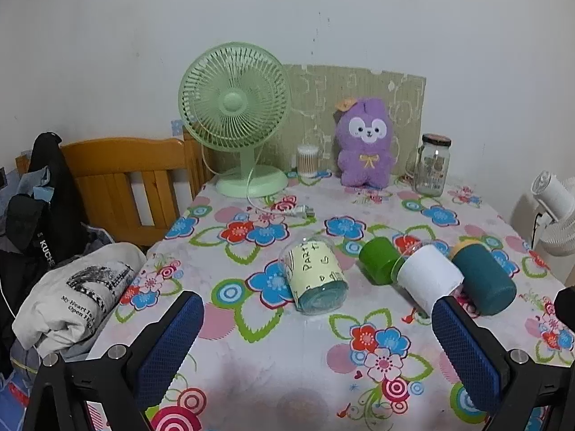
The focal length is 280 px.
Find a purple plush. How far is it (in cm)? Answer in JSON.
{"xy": [365, 148], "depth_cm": 61.8}
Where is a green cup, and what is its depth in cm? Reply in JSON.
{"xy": [378, 259], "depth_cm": 34.7}
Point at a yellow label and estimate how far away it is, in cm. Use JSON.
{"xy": [316, 279], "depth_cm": 28.8}
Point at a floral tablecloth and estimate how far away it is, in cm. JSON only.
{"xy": [296, 372], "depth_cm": 24.3}
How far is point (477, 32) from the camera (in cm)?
54.8
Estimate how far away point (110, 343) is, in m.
0.234
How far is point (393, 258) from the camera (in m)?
0.338
